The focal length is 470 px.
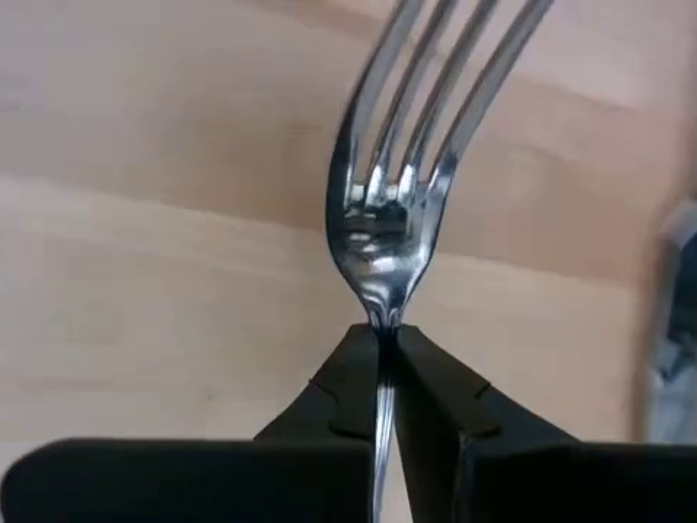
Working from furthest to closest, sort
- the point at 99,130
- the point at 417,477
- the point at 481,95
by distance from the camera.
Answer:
the point at 481,95, the point at 99,130, the point at 417,477

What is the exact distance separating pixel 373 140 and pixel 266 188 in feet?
0.094

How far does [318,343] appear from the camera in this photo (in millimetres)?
127

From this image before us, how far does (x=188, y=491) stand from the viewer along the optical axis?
35mm

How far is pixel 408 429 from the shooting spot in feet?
0.268

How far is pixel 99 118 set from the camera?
0.101 m

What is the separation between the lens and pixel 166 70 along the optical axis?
10.2cm

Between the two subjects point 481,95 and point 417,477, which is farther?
point 481,95

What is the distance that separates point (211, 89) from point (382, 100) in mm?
41

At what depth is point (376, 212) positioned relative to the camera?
4.41 inches

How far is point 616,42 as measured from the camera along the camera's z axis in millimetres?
129

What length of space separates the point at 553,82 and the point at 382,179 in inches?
2.18

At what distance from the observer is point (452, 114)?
0.124 m

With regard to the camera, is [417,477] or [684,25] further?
[684,25]

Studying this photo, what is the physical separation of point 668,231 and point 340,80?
4.39 inches

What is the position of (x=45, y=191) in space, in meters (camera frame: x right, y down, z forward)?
(-0.068, -0.016, 0.101)

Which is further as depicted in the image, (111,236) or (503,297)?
(503,297)

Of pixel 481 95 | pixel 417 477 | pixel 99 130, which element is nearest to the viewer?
pixel 417 477

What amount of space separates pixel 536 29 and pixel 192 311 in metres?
0.113

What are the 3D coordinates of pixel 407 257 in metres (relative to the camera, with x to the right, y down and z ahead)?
(0.014, -0.001, 0.111)

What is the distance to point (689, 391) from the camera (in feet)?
0.542

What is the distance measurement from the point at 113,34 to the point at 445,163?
8.2 centimetres

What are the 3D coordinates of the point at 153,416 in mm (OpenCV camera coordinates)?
(-51, 40, 119)
